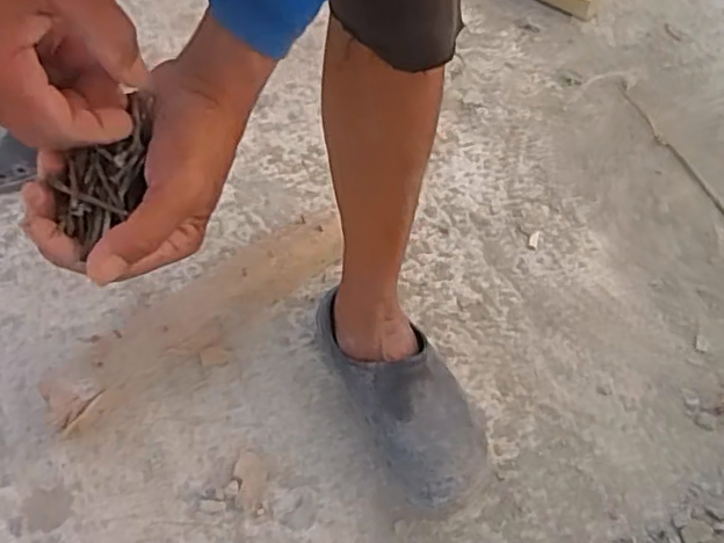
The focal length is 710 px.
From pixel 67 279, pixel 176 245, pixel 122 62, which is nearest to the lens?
pixel 122 62

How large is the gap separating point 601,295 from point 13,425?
65.7cm

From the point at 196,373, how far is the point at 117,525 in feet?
0.545

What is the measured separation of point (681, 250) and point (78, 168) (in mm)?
736

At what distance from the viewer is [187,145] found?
0.370 metres

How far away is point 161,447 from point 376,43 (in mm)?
471

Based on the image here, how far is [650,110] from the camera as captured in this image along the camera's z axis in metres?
1.021

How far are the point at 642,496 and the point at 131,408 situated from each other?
0.525 meters

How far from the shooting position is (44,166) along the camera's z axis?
1.251 ft

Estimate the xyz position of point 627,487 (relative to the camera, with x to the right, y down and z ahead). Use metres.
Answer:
(0.266, 0.217, 0.698)

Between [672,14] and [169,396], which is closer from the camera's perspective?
[169,396]

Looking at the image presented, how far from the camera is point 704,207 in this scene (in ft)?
2.973

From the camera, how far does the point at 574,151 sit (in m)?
0.971

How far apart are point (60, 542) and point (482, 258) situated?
535mm

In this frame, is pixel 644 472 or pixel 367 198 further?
pixel 644 472

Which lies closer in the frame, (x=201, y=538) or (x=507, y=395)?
(x=201, y=538)

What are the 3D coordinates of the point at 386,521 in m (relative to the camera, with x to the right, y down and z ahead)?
(0.024, 0.240, 0.685)

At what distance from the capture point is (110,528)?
68.9 centimetres

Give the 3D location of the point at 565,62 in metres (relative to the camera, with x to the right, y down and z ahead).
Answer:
(0.319, -0.328, 1.097)

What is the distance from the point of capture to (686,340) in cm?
79.4

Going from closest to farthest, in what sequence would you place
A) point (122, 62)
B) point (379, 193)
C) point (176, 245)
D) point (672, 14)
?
point (122, 62) < point (176, 245) < point (379, 193) < point (672, 14)

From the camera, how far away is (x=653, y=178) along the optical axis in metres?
0.943

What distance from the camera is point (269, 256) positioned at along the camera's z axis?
2.711ft
